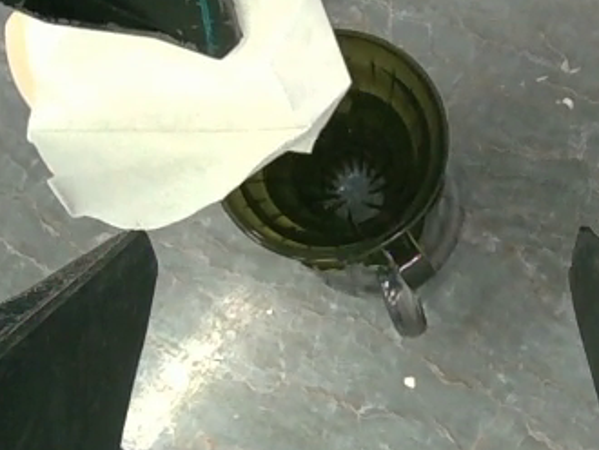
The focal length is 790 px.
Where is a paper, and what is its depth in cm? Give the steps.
Position in the image: (157, 126)
Opposite edges: (28, 138), (335, 44)
Size in pixels = sqrt((335 - 28)**2 + (138 - 44)**2) = 321 px
Real size ~ 11.1 cm
Depth = focal length * real size / size in pixels = 790 * 11.1 / 321 = 27.3 cm
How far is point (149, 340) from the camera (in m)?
0.505
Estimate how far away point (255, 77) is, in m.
0.250
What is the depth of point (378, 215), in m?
0.412
